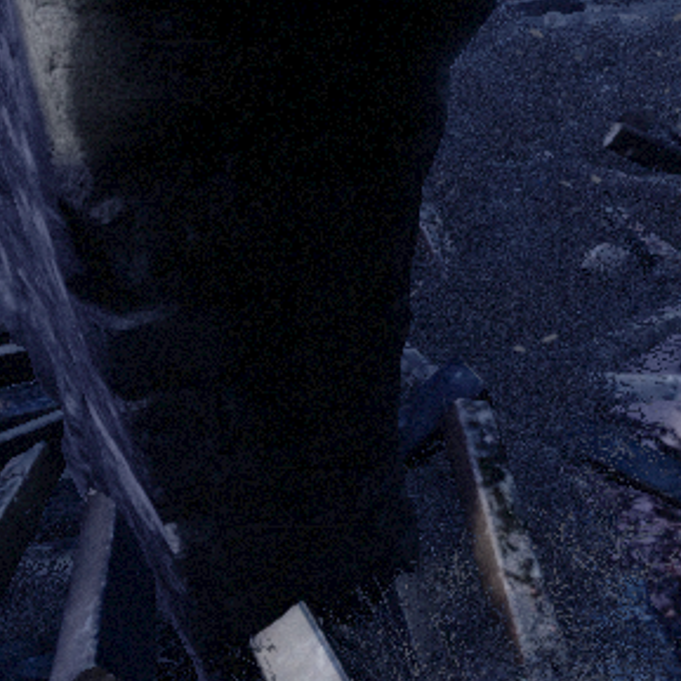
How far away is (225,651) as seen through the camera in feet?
7.45

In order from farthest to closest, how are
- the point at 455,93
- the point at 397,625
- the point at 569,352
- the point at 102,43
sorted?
the point at 455,93 > the point at 569,352 > the point at 397,625 > the point at 102,43

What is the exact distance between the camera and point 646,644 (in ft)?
8.60

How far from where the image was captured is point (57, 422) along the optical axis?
3.30 meters

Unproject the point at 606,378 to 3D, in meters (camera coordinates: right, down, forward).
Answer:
(1.30, 0.21, 3.87)

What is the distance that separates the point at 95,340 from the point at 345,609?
135cm

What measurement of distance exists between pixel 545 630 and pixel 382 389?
1023 mm

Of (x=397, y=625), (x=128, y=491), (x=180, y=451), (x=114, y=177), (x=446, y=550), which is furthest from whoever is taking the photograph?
(x=446, y=550)

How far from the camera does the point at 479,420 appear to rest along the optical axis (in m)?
2.97

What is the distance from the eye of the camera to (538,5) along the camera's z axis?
1094cm

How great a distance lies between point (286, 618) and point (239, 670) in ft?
0.85

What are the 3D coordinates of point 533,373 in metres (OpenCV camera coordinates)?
(0.94, 0.19, 3.85)

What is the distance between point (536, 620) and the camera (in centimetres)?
247

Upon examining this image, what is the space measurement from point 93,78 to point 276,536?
136 centimetres

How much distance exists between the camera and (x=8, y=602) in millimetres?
2819

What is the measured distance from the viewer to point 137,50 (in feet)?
3.97

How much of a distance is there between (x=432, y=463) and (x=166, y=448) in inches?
66.2

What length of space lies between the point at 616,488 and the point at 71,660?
95.2 inches

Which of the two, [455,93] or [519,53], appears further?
[519,53]

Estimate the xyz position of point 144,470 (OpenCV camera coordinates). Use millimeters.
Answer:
(-496, 332, 1835)

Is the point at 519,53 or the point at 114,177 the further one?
the point at 519,53

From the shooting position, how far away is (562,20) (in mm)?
10314

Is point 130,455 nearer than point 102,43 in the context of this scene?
No
